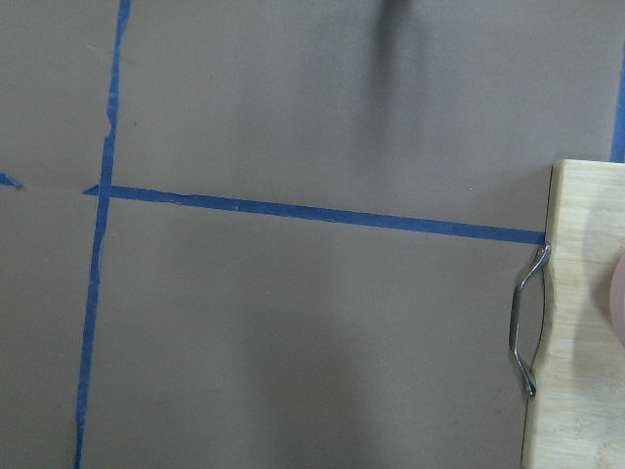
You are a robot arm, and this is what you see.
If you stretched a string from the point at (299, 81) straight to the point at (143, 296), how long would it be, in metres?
Close to 0.218 m.
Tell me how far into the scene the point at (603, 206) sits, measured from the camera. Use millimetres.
It's 329 mm away.
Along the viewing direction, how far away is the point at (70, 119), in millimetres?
About 379 mm from the camera.
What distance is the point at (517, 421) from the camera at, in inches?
Roughly 13.8 in.
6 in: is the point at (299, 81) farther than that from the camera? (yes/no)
Yes.
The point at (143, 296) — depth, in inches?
It's roughly 14.8 in from the lens.
